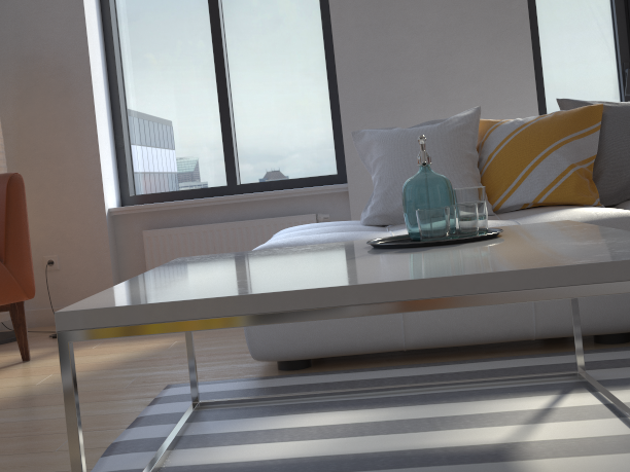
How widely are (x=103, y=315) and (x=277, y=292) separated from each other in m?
0.29

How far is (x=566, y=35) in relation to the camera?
5138 mm

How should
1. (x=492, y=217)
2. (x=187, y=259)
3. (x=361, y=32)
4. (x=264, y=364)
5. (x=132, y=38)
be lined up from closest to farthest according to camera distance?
(x=187, y=259), (x=264, y=364), (x=492, y=217), (x=361, y=32), (x=132, y=38)

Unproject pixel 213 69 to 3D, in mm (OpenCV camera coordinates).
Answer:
(-587, -966, 5227)

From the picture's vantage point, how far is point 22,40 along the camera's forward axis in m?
4.80

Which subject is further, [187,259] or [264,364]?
[264,364]

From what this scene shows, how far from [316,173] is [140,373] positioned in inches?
88.1

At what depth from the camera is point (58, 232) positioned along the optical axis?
4853 mm

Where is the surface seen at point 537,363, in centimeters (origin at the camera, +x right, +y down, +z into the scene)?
(66, 38, 279)

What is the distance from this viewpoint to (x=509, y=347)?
315cm

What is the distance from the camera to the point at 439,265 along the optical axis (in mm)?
1655

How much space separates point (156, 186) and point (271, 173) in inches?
26.6

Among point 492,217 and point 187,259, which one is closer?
point 187,259

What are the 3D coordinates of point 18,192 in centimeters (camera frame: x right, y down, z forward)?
(-124, -18, 373)

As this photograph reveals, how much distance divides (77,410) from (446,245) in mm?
940

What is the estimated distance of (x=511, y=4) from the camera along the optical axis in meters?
4.68

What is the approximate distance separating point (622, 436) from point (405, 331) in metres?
1.03

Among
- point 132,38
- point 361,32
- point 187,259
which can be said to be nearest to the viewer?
point 187,259

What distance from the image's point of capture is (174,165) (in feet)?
17.3

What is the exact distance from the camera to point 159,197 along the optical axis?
16.9 ft

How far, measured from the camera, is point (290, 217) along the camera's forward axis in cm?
484

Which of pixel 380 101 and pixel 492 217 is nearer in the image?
pixel 492 217

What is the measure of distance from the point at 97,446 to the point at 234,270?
2.33 ft
